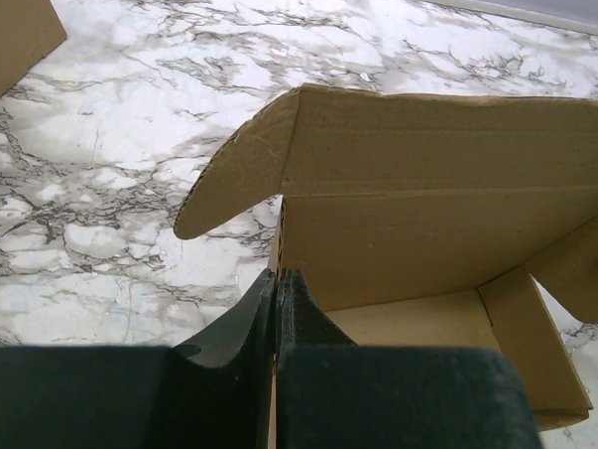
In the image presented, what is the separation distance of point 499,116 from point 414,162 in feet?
0.097

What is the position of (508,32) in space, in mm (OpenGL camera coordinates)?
(255, 233, -471)

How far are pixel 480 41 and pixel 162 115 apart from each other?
37.1 centimetres

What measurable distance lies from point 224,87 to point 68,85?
123 mm

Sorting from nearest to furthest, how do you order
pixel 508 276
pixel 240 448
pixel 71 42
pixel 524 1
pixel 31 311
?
pixel 240 448
pixel 31 311
pixel 508 276
pixel 71 42
pixel 524 1

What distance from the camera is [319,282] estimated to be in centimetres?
21.6

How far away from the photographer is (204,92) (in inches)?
13.08

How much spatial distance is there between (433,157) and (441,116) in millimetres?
18

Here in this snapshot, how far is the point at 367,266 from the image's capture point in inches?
8.18

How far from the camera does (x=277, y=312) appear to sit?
0.100 m

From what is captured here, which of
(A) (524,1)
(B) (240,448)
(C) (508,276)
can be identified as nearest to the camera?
(B) (240,448)

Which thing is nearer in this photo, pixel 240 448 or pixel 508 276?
pixel 240 448

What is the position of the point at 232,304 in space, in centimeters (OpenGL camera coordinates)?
(-4.4, -5.2, -25.5)

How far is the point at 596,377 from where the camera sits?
0.925ft

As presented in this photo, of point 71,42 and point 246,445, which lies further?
point 71,42

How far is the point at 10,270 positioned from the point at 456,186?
0.847 feet

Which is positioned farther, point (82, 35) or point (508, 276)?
point (82, 35)

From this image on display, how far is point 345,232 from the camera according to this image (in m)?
0.170

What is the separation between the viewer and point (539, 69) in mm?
449

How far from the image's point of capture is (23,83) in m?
0.301

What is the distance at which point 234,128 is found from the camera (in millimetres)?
321

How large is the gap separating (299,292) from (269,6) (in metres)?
0.378

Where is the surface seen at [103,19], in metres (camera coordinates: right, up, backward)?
(-0.176, 0.184, -0.349)
